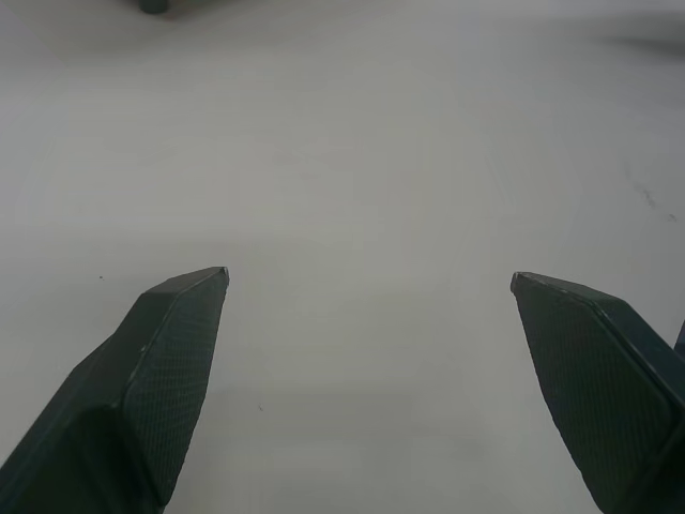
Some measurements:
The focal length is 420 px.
[request] distance camera point (630, 377)
Roughly is fine.
[reply] Approximately 6 centimeters.
[request] Which is nearer to us in this shot, point (654, 389) or point (202, 307)?
[reply] Point (654, 389) is in front.
[request] Let me know the depth of point (180, 280). Roughly is fine.
[reply] Roughly 9 centimeters.
